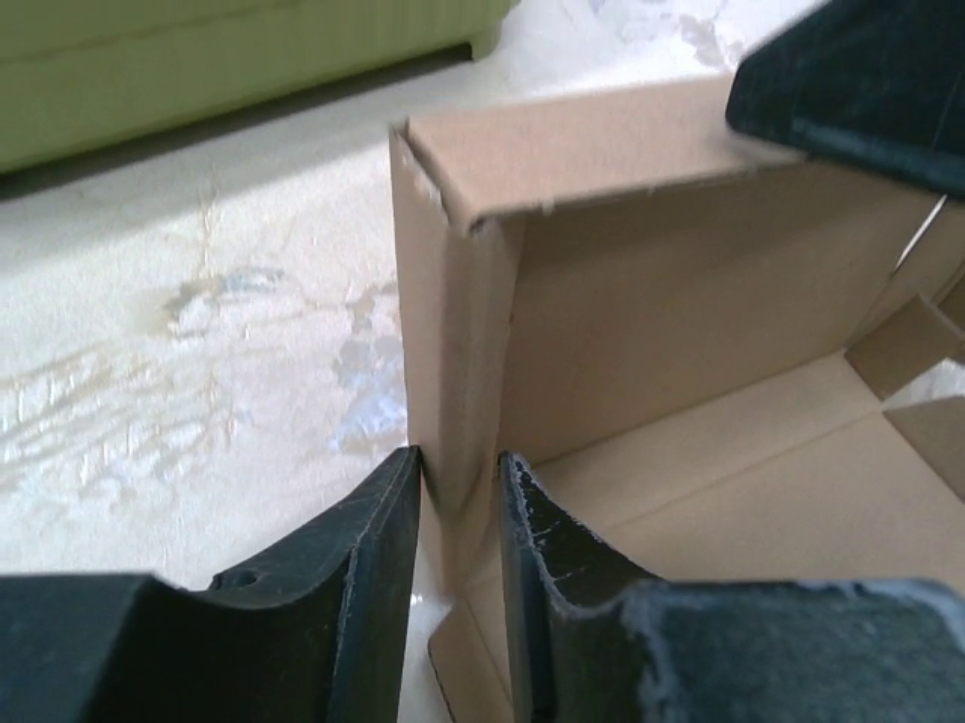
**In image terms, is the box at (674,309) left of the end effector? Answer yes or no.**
no

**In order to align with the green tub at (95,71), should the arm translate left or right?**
left

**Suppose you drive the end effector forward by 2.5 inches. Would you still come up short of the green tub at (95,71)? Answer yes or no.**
yes

